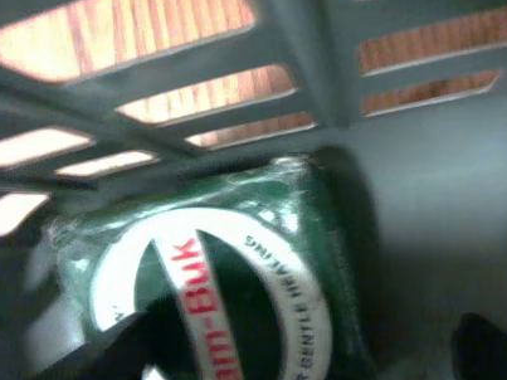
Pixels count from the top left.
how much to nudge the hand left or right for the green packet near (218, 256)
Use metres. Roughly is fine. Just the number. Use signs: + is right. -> -0.02
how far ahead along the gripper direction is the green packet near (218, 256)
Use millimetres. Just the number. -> 9
